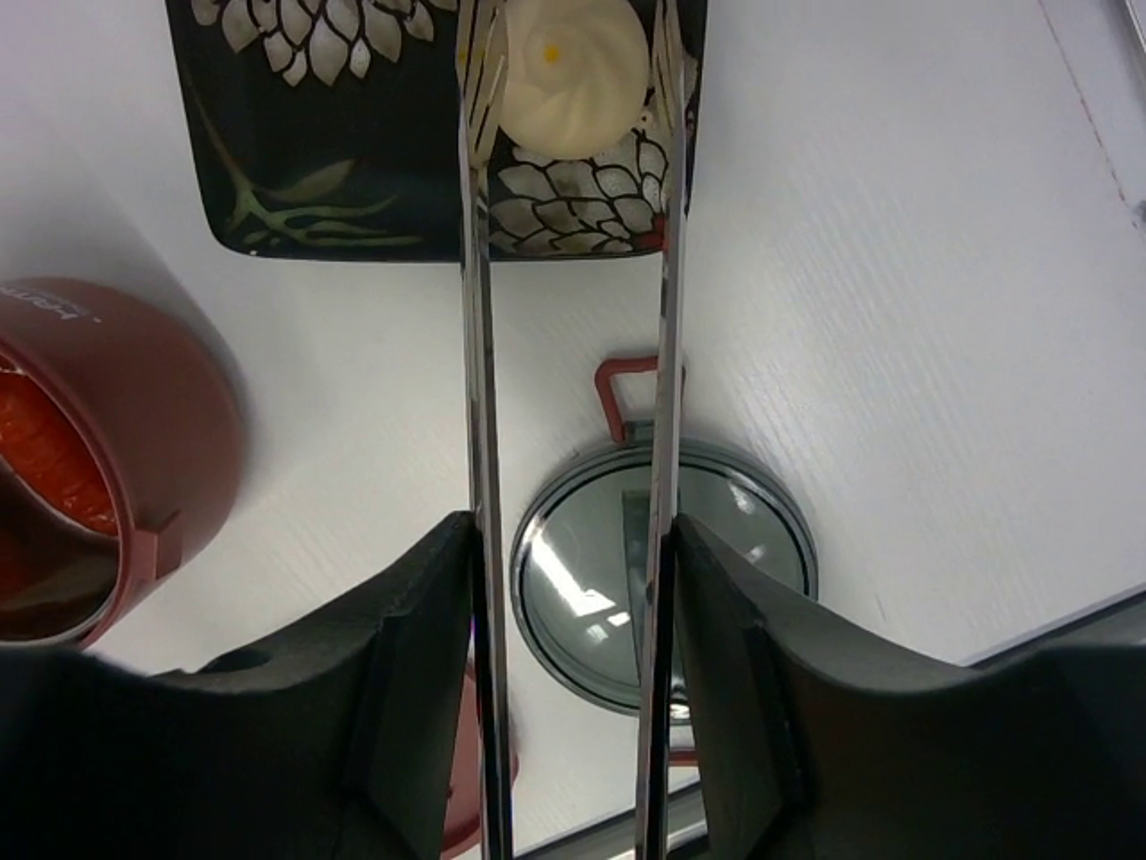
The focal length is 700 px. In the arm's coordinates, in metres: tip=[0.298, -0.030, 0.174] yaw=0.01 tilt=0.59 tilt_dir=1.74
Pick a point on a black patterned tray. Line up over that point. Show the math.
Black patterned tray: pixel (324, 146)
Where the gripper would land: (615, 375)
Gap right in the picture ≈ -0.114 m
Gap up in the picture ≈ 0.093 m
Picture right, in the arm's axes = (cos(yaw), sin(yaw)) = (cos(0.01), sin(0.01)) = (1.000, 0.010)
Picture up, in the arm's axes = (-sin(yaw), cos(yaw)) = (-0.010, 1.000)
Move = gap right * picture right + gap up * picture up = -0.114 * (1.000, 0.010) + 0.093 * (-0.010, 1.000) = (-0.115, 0.092) m
Goal = tip + move = (0.298, -0.030) + (-0.115, 0.092) = (0.183, 0.062) m
Distance to move = sqrt((-0.115)^2 + 0.092^2) = 0.147 m
Lined up before the move (within 0.02 m)? 0.147 >= 0.02, so no
